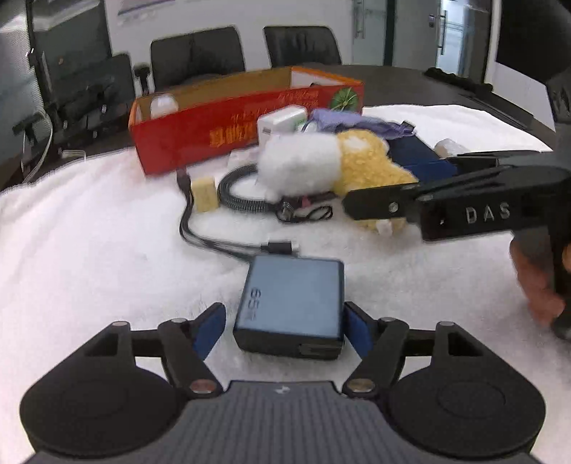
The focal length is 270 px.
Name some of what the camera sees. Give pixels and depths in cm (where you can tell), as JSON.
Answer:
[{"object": "white towel", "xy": [87, 251], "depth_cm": 20.6}, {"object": "plush", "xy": [321, 164], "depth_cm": 19.9}, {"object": "white adapter", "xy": [281, 121], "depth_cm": 27.4}, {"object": "dark blue charger block", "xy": [292, 305], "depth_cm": 13.1}, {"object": "coiled black cable", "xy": [242, 193]}, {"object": "yellowish eraser", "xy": [204, 193], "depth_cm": 23.0}]

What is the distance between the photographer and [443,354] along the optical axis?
0.219ft

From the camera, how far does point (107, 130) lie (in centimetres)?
45.7

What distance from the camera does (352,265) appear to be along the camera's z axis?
0.192 m

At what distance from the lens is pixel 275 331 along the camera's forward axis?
0.121 m

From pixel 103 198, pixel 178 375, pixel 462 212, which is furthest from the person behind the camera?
pixel 103 198

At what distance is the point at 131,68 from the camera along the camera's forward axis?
1008mm

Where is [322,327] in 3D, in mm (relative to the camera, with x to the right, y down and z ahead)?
(17, 45, 121)

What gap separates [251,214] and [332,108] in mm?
207

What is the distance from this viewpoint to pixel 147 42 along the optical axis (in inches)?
73.43

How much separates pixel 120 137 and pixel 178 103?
0.451 feet

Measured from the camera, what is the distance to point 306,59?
1.407 m

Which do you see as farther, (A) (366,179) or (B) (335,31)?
(B) (335,31)

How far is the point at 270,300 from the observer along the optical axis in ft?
0.436

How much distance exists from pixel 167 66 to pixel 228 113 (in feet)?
3.767

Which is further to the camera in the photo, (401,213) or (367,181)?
(367,181)

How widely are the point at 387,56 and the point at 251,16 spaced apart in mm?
1827

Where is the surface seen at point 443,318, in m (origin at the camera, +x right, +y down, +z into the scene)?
(0.109, 0.058, 0.154)
